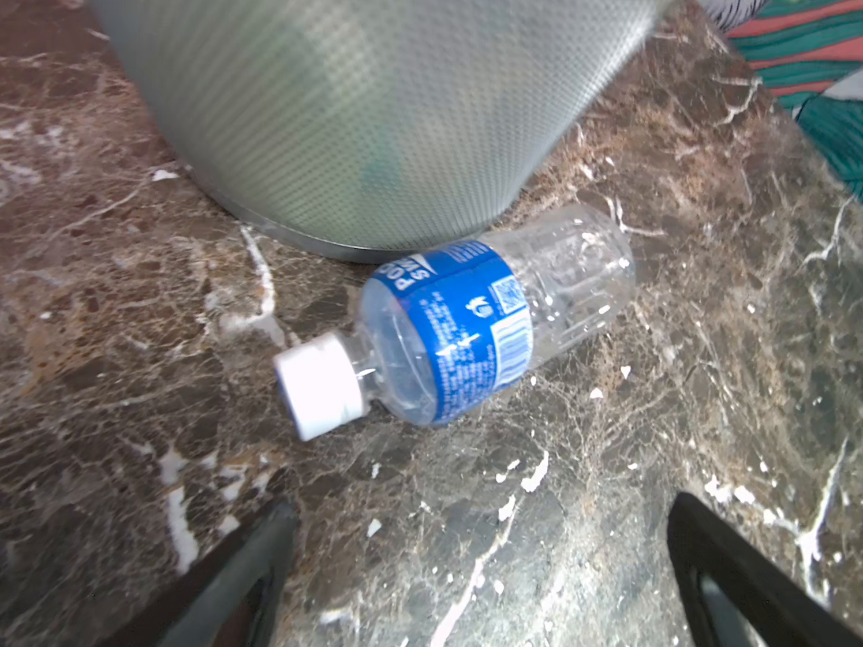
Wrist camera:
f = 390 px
Q: If I nudge the white cap seen at x=314, y=368 horizontally to decrease its separation from the gripper, does it move left or right?
A: right
Q: To move the blue-labelled bottle seen at x=472, y=310 onto the spot of the white cap seen at x=314, y=368 by the shortest path, which way does it go in the image, right or left?
A: left
